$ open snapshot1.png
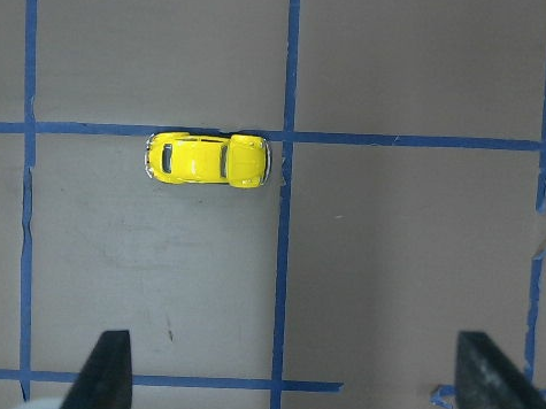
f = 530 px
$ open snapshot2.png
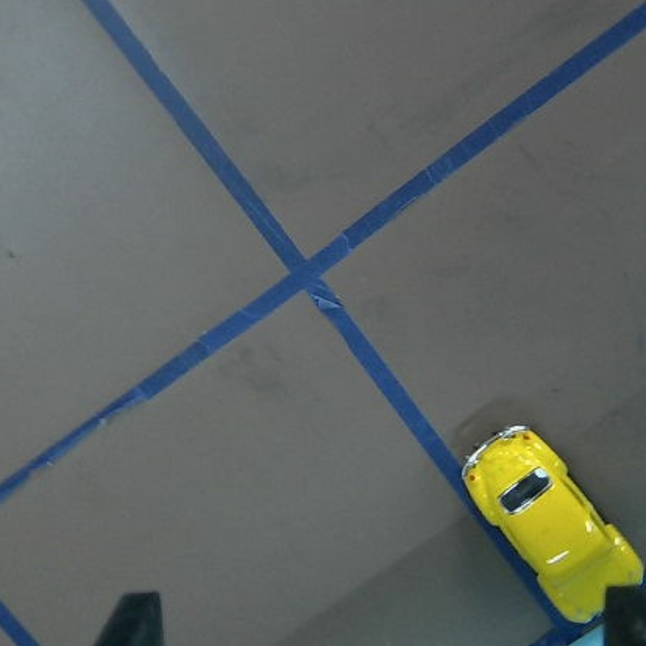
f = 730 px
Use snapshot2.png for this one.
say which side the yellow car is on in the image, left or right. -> right
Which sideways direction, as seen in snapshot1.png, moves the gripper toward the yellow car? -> left
